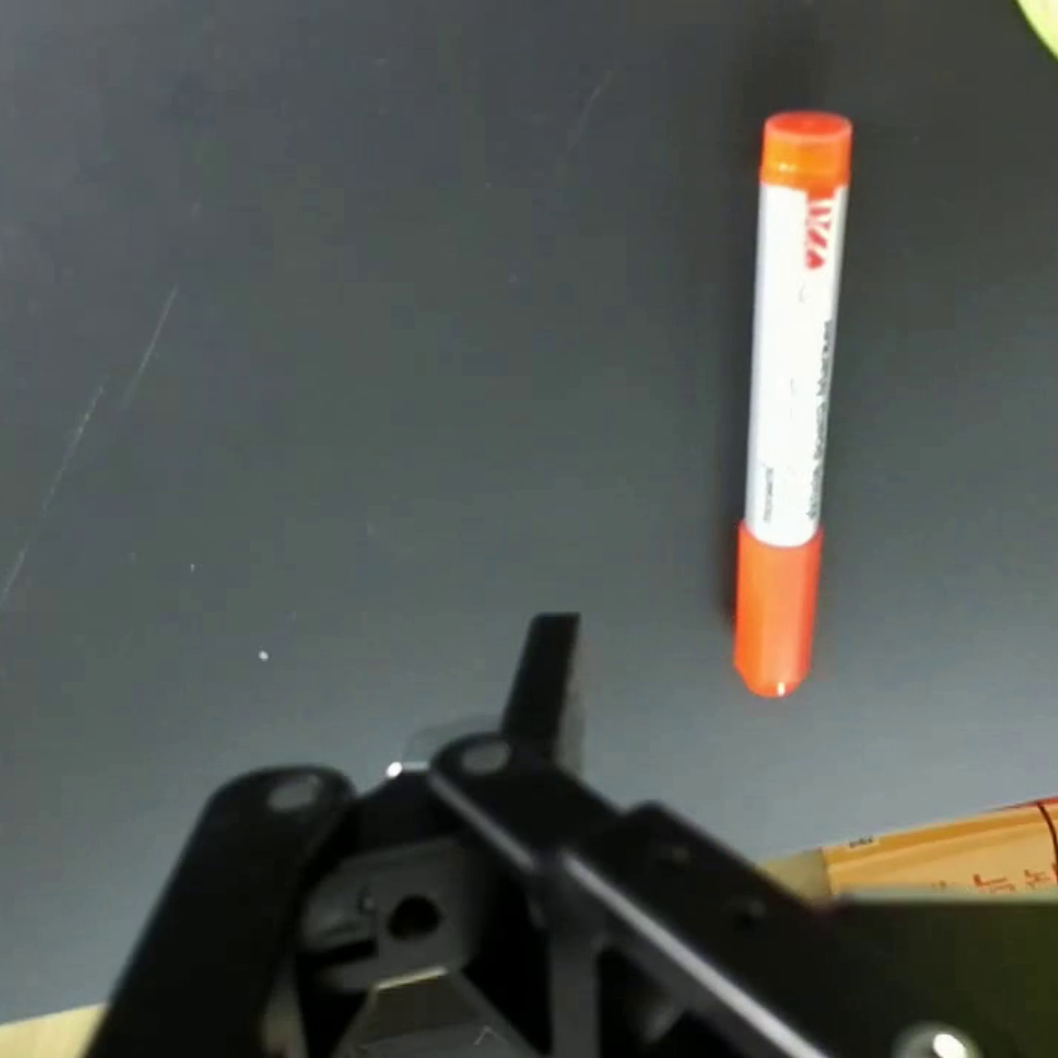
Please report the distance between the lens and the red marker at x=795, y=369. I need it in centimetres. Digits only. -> 22.4
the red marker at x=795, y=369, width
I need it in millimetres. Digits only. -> 17
